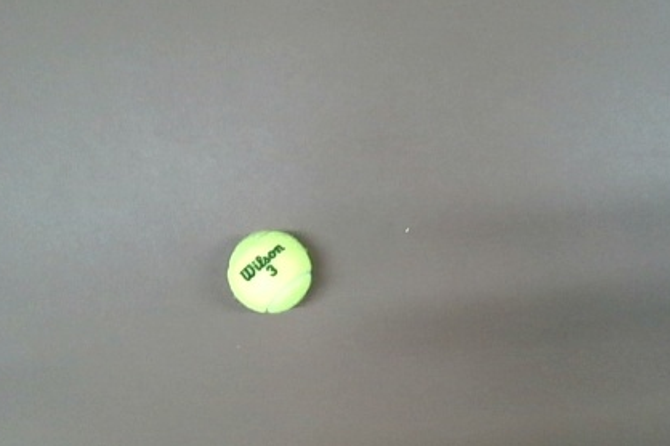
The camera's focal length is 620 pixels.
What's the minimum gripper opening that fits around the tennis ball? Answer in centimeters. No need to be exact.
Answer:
approx. 7 centimeters
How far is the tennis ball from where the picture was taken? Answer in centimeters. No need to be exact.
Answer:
approx. 49 centimeters
